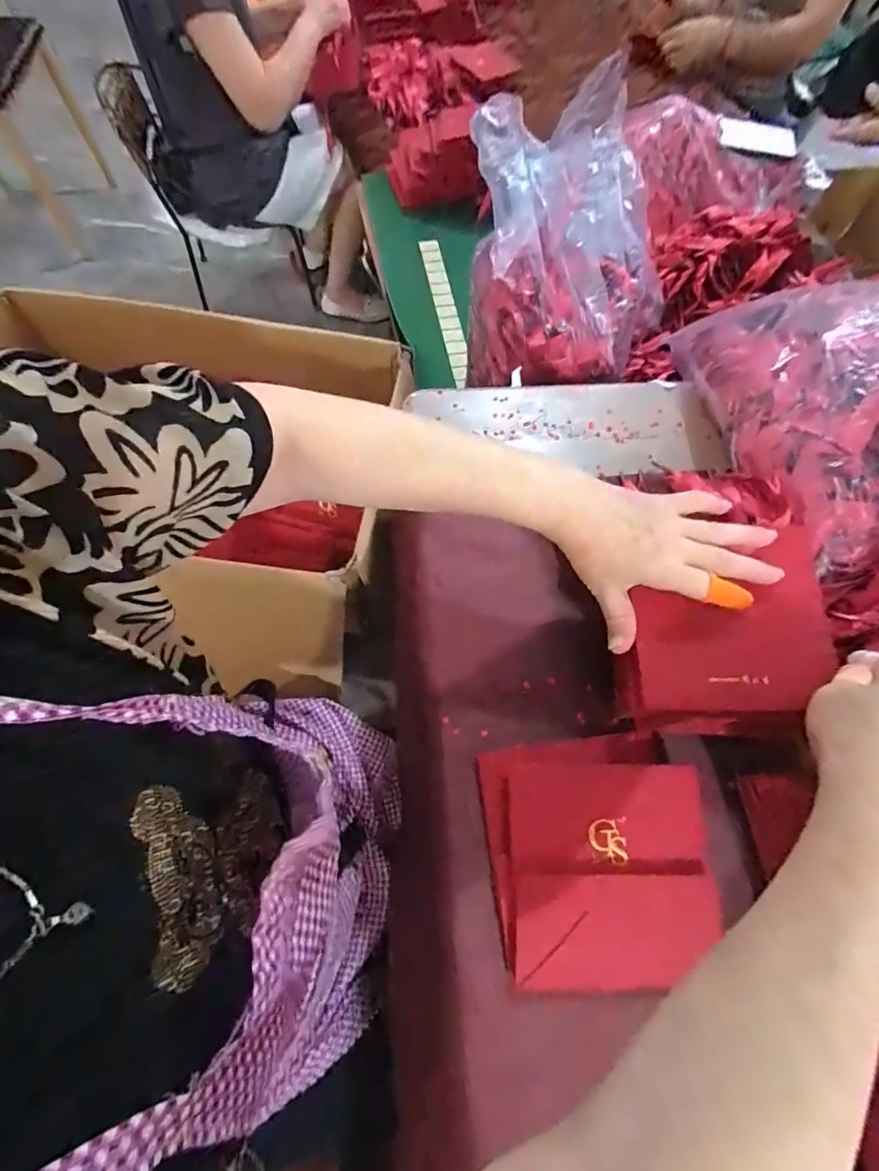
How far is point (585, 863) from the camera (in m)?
0.329
